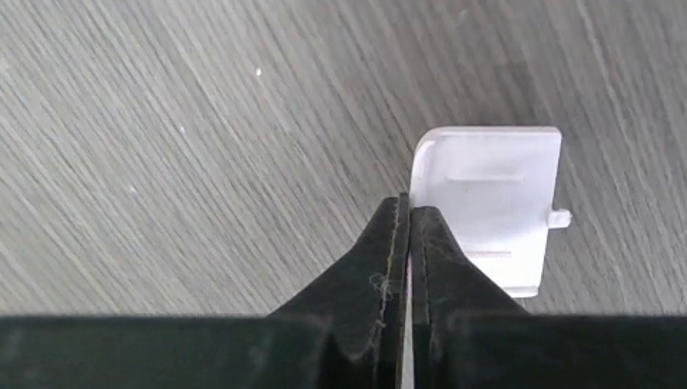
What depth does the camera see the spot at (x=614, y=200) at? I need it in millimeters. 171 mm.
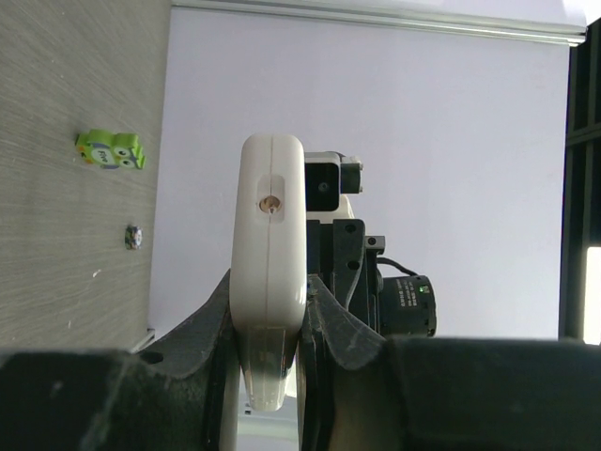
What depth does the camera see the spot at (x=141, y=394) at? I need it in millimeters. 41 mm.
